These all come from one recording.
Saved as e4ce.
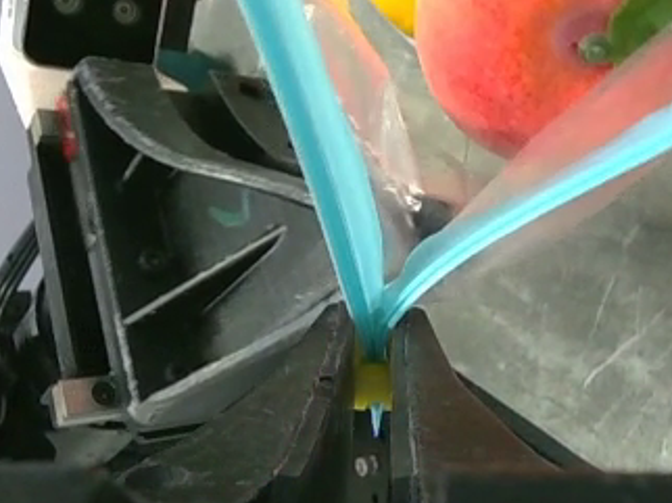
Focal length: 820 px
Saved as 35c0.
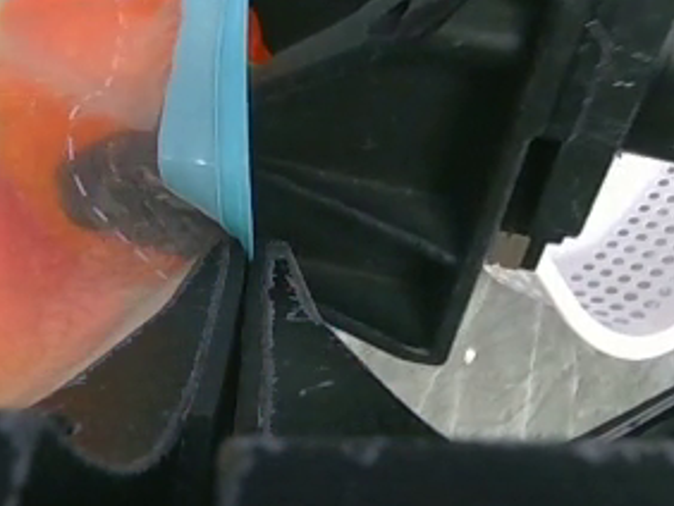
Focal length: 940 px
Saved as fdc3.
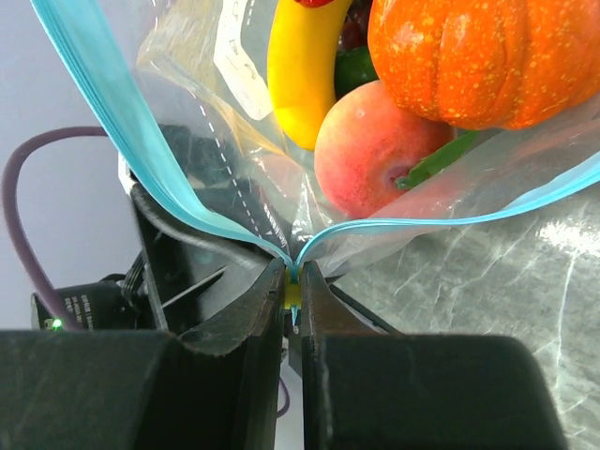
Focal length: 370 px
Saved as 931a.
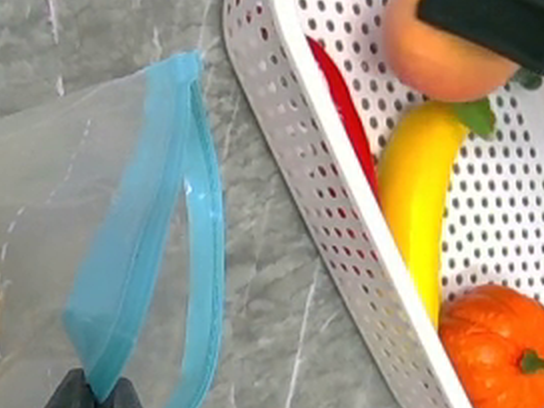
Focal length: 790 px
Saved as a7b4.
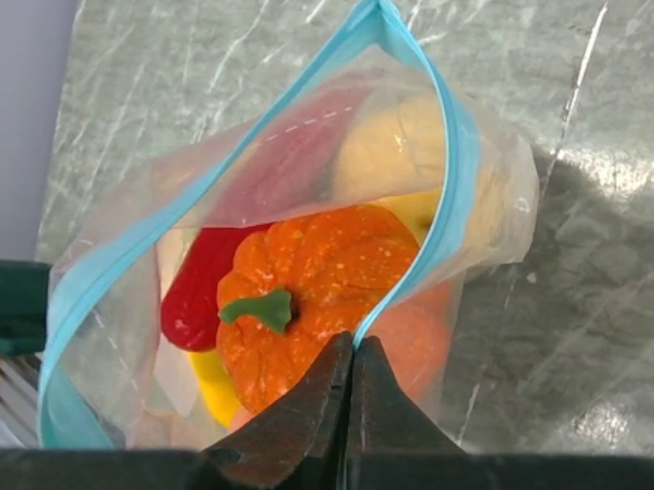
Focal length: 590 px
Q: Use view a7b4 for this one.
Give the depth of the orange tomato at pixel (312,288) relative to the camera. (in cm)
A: 18.4
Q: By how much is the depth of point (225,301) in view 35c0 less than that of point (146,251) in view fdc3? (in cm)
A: 9.3
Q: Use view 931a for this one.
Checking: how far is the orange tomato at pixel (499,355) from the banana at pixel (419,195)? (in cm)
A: 10.0
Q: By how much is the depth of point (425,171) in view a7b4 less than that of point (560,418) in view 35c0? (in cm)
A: 34.0
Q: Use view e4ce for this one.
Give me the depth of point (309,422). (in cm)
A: 9.3
